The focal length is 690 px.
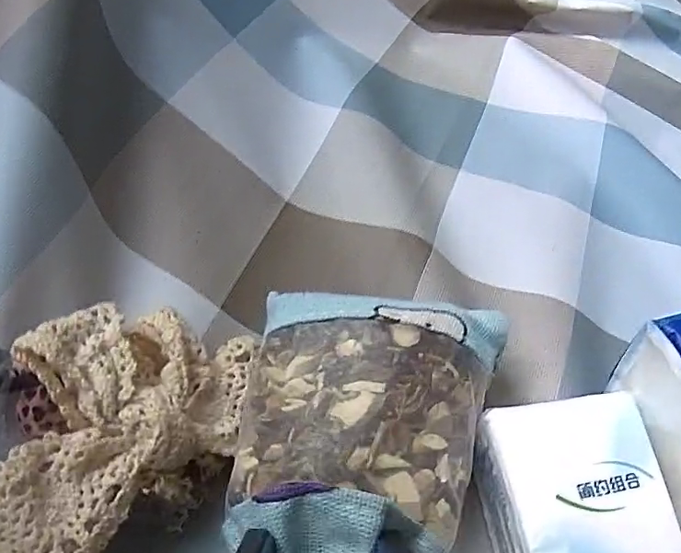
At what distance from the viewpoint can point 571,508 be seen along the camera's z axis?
0.553 feet

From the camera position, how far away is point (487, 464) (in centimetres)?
18.5

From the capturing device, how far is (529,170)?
1.014 ft

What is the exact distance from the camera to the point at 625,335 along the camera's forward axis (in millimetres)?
253

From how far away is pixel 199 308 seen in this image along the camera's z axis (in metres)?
0.23

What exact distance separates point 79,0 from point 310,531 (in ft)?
0.66

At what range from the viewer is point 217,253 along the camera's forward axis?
9.58 inches

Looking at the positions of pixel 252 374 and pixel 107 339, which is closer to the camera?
pixel 107 339

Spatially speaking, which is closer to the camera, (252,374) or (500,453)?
(500,453)

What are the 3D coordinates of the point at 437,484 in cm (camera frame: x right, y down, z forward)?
(2.6, 5.4, 17.3)

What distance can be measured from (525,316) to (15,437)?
178 mm

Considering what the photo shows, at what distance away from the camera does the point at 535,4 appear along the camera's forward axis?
0.40 meters

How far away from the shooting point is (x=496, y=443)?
183mm

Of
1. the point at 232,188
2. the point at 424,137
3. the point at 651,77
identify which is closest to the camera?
the point at 232,188

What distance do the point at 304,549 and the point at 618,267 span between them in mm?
205

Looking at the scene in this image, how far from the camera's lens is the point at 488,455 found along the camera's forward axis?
0.606 feet

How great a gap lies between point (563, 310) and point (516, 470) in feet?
0.31

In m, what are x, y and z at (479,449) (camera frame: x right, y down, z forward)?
(0.040, 0.049, 0.191)

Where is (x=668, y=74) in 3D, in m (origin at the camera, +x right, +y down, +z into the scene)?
(0.216, -0.141, 0.409)

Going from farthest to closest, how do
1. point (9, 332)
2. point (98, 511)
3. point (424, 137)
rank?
point (424, 137) > point (9, 332) > point (98, 511)

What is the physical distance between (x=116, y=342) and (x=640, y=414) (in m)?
0.15

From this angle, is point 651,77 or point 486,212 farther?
point 651,77

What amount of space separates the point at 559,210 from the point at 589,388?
93 mm
